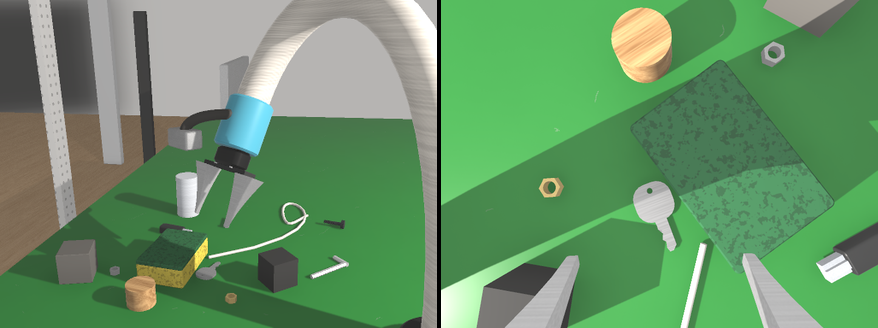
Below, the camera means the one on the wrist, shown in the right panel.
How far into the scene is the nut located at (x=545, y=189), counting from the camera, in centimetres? Close to 18 centimetres.
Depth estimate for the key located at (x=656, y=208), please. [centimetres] Roughly 18 centimetres.
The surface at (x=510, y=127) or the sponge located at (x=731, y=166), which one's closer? It's the sponge located at (x=731, y=166).
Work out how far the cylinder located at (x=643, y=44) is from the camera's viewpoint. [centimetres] The cylinder located at (x=643, y=44) sits about 16 centimetres away.
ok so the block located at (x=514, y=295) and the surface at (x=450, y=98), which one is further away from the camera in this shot The surface at (x=450, y=98) is the more distant one.
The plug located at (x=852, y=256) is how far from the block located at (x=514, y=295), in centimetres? 20 centimetres or so.
